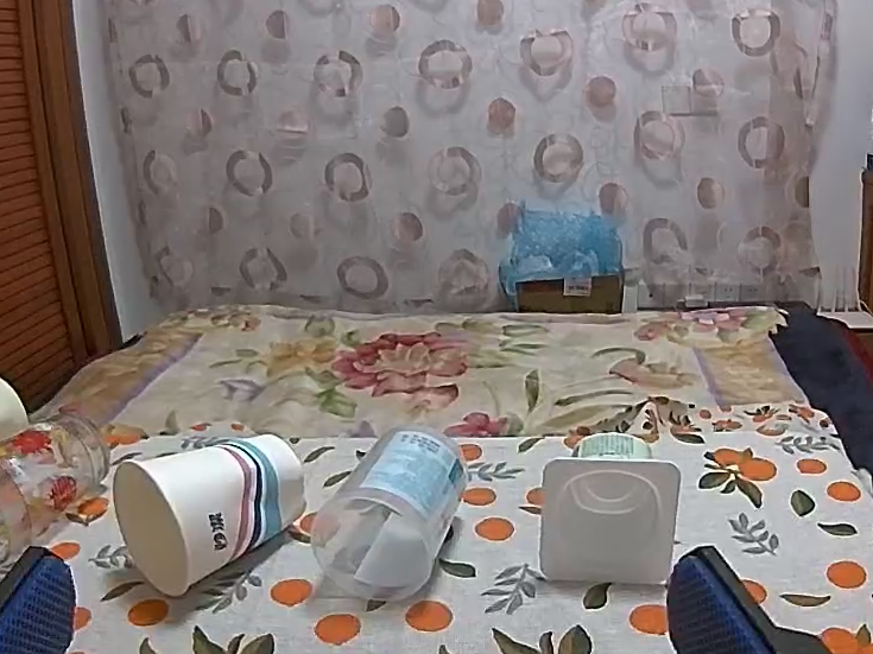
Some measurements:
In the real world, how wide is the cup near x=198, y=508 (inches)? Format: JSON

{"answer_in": 2.3}

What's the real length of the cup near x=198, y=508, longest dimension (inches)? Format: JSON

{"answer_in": 3.9}

